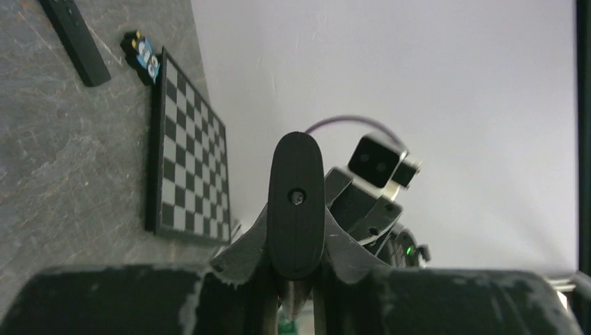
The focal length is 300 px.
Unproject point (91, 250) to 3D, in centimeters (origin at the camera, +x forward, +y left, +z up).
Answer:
(32.2, 22.5, -8.9)

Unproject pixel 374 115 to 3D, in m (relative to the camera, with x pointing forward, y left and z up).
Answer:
(0.793, -0.196, 0.139)

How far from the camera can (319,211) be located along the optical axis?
0.253 feet

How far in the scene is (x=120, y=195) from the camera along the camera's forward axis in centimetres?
38.1

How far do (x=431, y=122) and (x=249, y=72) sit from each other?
1.616 feet

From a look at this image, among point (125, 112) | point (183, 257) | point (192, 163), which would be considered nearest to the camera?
point (125, 112)

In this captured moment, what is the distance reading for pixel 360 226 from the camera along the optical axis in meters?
0.23

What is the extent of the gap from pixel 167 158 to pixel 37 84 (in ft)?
0.66

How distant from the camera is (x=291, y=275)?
7.2cm

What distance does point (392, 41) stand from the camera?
0.76m

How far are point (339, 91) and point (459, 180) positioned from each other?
1.325 ft

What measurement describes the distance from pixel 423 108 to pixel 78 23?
0.73 metres

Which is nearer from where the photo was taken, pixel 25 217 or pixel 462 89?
pixel 25 217

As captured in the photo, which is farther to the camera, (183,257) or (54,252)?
(183,257)

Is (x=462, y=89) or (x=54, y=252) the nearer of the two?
(x=54, y=252)

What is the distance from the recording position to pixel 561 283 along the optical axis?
0.83m

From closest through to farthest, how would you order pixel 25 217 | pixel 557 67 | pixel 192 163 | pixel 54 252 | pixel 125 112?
pixel 25 217 < pixel 54 252 < pixel 125 112 < pixel 192 163 < pixel 557 67

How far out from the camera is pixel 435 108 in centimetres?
78.3

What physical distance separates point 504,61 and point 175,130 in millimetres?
795

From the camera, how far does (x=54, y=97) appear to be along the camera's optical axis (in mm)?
302

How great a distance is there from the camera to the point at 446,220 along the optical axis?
0.83 m

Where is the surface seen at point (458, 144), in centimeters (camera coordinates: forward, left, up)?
(79.6, -42.1, 6.4)

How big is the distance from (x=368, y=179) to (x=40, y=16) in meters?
0.37
